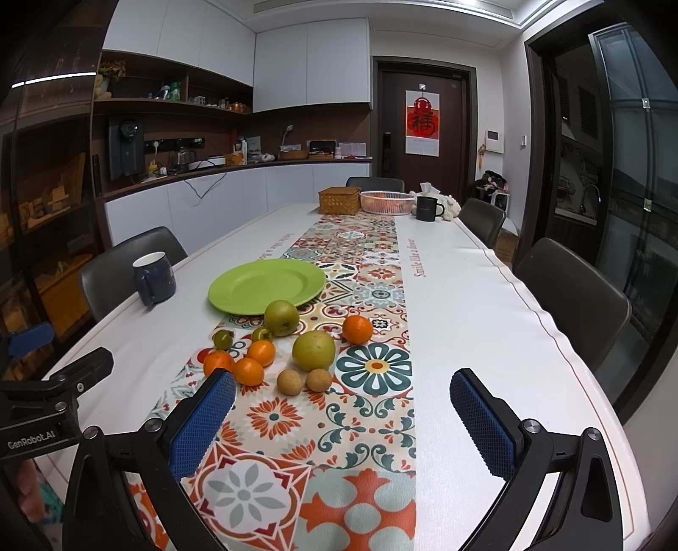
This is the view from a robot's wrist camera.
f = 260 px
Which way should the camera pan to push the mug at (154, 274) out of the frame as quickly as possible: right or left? right
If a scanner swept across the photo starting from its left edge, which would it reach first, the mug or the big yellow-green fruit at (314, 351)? the mug
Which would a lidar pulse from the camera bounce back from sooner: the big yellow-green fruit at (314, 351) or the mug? the big yellow-green fruit
